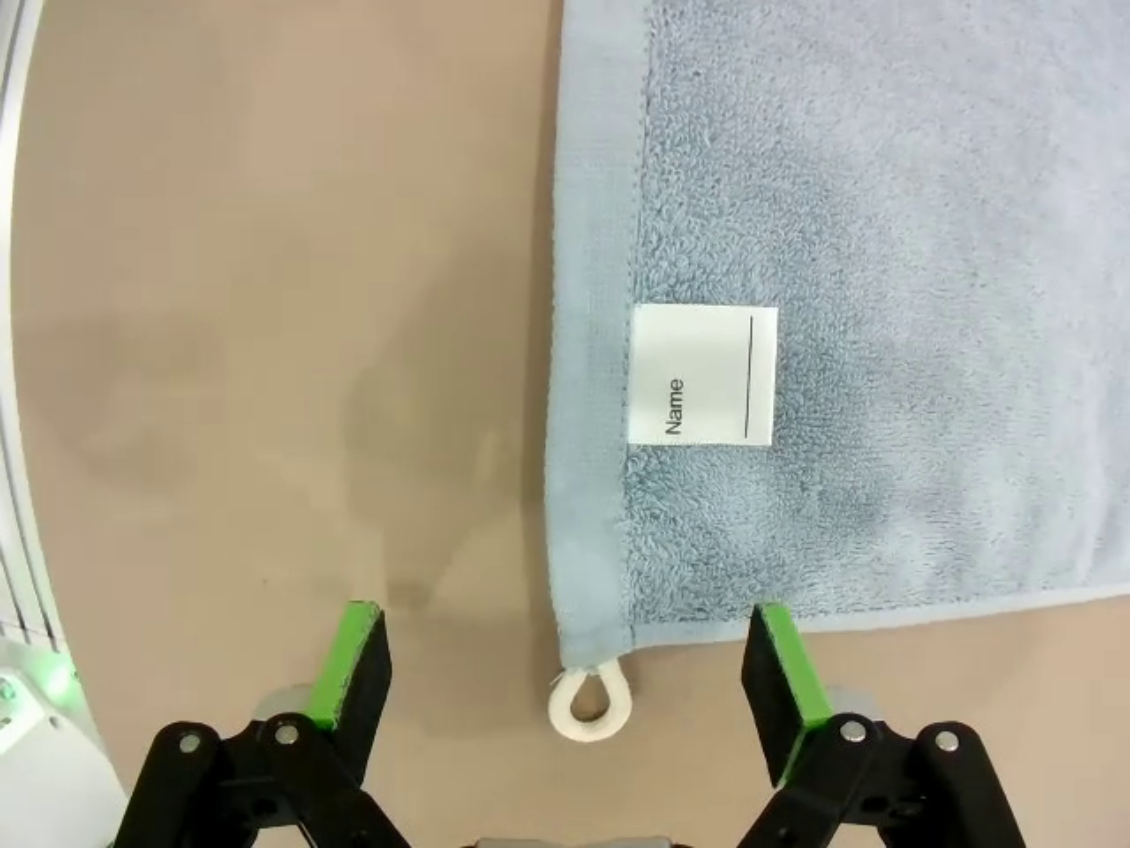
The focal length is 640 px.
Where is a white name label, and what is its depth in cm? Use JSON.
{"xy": [705, 371], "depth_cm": 14.0}
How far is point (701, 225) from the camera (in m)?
0.132
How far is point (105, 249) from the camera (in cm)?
12.6
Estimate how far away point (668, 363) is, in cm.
14.0
